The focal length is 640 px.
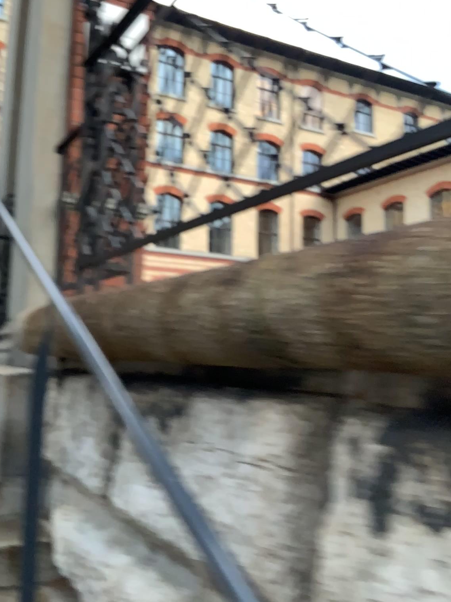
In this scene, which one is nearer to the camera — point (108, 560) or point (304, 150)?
point (304, 150)

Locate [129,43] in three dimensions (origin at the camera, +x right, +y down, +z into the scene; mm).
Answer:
(-326, -875, 2120)

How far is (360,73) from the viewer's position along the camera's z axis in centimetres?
109

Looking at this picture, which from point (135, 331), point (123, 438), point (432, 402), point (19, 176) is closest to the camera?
point (432, 402)

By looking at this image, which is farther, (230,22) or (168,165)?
(168,165)

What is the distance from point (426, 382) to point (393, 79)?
1.60 feet

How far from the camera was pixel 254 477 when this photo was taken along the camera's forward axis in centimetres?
112

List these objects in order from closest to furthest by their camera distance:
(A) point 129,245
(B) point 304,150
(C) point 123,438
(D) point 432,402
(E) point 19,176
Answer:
(D) point 432,402, (B) point 304,150, (C) point 123,438, (A) point 129,245, (E) point 19,176

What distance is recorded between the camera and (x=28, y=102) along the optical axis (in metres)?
4.02

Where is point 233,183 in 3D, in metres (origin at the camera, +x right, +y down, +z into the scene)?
(0.02, -0.27, 1.45)

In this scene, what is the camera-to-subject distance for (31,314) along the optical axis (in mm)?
1812

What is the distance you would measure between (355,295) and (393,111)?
1.30 ft

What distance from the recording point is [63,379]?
7.19 ft

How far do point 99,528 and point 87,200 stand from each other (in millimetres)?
1197

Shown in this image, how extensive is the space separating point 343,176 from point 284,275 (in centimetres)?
28

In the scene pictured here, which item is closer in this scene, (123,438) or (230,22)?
(230,22)

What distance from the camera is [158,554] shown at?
1494mm

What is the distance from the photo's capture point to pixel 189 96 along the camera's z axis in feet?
5.44

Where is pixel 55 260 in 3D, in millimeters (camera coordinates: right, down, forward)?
(-968, -231, 3595)

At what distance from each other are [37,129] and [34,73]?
0.43 meters

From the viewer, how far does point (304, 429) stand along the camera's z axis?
3.54 feet

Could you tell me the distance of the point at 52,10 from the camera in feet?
12.7

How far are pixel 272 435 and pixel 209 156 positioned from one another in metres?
0.74
